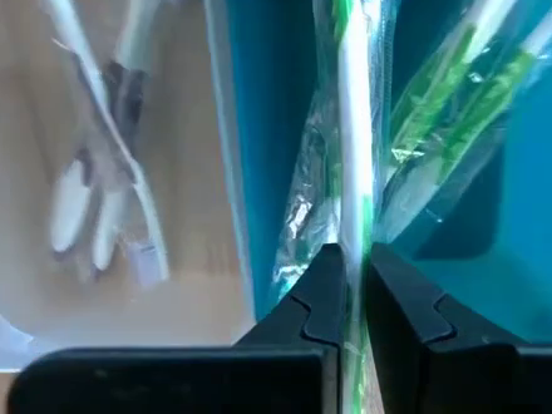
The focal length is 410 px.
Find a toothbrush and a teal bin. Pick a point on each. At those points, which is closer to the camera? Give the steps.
Toothbrush: at (438, 79), depth ≈ 14.7 cm
Teal bin: at (509, 252), depth ≈ 20.2 cm
Compare the depths: 14.7 < 20.2
Closer: toothbrush
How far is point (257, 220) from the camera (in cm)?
15.4
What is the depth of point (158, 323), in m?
0.23
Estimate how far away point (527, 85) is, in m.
0.14
